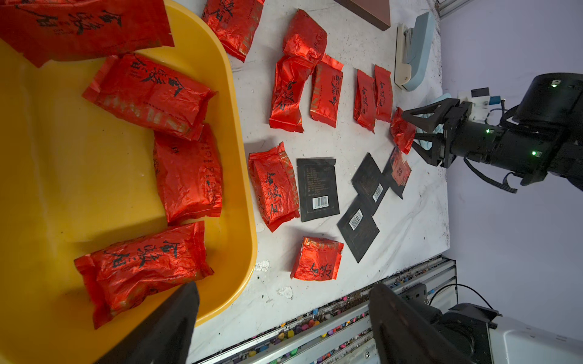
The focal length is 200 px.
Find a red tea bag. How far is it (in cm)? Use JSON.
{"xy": [272, 175], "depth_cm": 25.1}
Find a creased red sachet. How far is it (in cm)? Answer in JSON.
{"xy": [316, 264], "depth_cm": 28.6}
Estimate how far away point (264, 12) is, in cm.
28.6
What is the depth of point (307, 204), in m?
0.310
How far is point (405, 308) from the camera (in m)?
0.075
